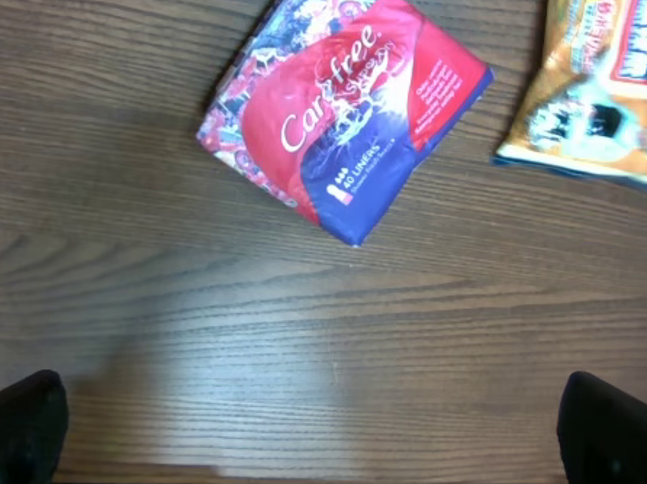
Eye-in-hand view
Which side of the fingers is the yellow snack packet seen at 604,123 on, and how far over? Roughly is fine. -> Right 200 millimetres.
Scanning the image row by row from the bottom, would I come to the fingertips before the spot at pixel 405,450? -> No.
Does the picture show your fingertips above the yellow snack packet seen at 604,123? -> No.
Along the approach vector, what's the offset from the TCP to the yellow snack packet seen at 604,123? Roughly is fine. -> 242 millimetres.
